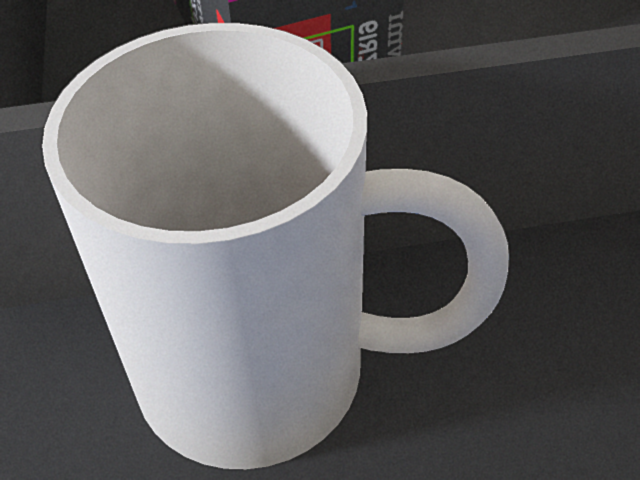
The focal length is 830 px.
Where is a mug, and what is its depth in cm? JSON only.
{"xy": [264, 291], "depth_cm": 17.5}
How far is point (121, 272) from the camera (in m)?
0.173
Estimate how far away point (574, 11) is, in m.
0.369
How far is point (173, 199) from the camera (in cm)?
24.0
